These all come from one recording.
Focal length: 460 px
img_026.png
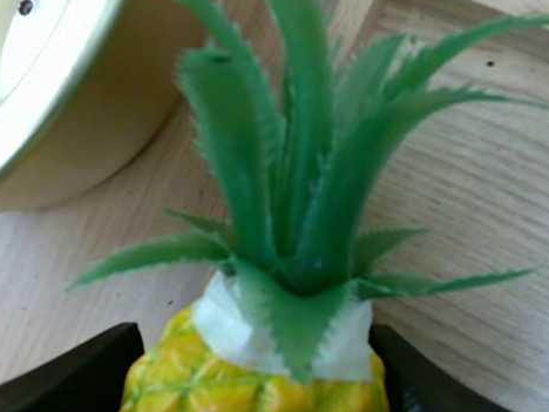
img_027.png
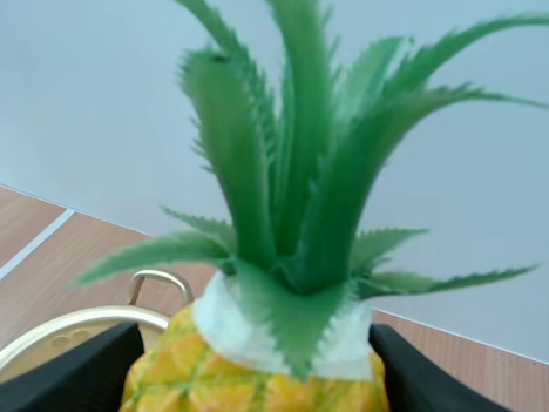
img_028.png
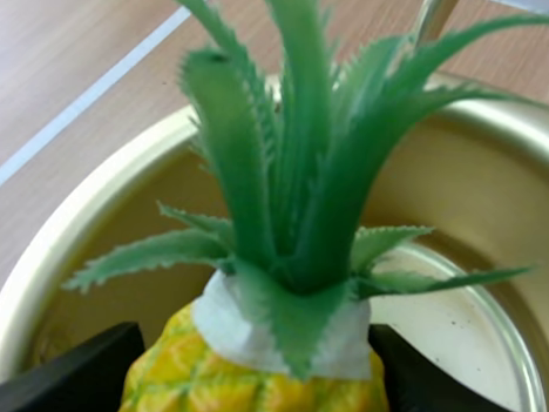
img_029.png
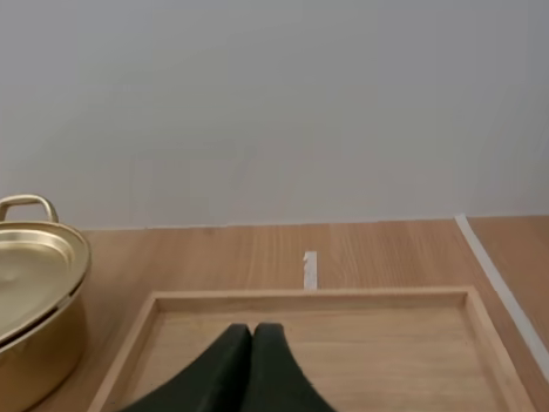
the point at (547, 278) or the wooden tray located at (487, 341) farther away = the point at (547, 278)
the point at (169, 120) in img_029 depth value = 45.8 centimetres
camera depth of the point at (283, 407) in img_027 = 7.6 centimetres
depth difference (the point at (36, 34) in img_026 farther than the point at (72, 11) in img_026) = 8.2 centimetres
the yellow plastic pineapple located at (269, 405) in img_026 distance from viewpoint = 7.2 centimetres
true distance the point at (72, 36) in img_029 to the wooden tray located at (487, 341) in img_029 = 42.5 centimetres
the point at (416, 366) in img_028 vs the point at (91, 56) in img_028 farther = the point at (91, 56) in img_028
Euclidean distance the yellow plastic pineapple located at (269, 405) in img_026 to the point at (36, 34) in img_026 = 14.9 centimetres
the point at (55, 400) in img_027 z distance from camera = 8.4 centimetres
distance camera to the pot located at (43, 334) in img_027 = 33.8 centimetres
